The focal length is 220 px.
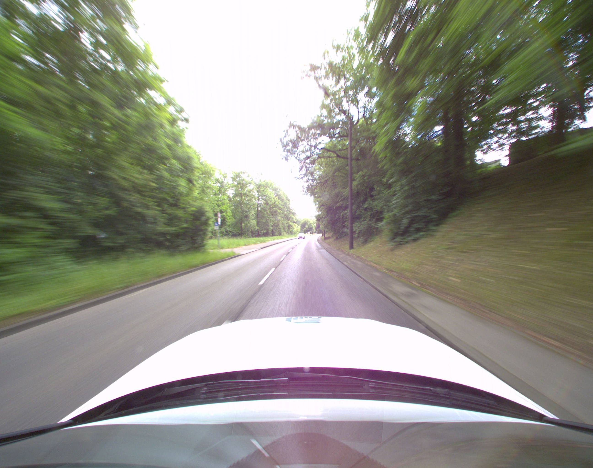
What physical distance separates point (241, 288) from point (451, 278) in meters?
5.52

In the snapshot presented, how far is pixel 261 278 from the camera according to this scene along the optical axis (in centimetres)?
775

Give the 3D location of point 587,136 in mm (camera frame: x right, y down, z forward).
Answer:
(3612, -1192, 2791)

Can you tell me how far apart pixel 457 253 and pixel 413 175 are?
481cm

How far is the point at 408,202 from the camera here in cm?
1037

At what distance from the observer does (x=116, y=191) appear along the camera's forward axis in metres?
8.24

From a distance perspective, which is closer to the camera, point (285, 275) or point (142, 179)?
point (285, 275)

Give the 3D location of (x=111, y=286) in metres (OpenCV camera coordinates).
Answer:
(-4.92, 1.38, 5.77)

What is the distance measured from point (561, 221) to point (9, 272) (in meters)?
12.1

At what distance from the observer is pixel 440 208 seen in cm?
1113

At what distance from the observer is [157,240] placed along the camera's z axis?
1172 cm

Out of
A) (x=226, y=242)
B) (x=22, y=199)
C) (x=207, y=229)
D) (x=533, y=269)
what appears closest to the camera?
(x=533, y=269)

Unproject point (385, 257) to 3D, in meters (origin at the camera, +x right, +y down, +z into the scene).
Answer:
(3.89, 1.12, 10.20)

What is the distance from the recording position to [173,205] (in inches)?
524

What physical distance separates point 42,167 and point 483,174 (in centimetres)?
1909

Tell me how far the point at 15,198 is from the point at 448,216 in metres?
14.1

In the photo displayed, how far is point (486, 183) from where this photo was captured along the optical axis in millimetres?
10166

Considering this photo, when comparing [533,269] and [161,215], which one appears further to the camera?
[161,215]

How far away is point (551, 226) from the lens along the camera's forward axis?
16.1 feet

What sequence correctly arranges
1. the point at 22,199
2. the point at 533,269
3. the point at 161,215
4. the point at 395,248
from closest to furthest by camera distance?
1. the point at 533,269
2. the point at 22,199
3. the point at 395,248
4. the point at 161,215

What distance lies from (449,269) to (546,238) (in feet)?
6.37

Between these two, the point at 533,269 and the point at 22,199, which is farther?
the point at 22,199

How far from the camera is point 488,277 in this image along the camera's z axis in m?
4.70
